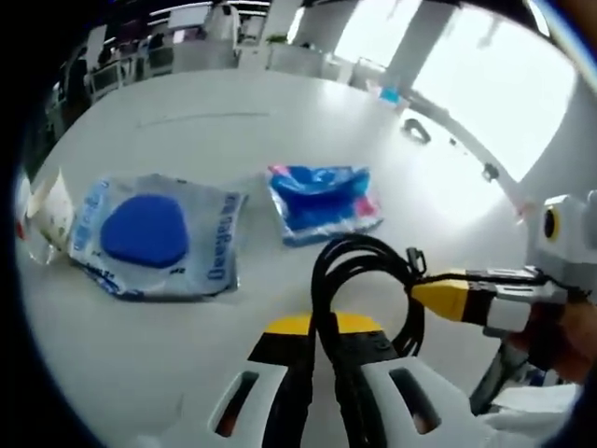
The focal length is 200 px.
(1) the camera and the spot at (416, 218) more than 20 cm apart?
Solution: Yes
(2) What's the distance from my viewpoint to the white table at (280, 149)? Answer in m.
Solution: I'd say 0.279 m.
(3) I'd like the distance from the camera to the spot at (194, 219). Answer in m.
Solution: About 0.160 m from the camera.
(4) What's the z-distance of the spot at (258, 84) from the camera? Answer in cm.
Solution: Maybe 49.2 cm.
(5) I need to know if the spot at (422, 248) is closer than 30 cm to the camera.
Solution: Yes
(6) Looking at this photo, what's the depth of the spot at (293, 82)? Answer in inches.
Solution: 23.7 in or so.
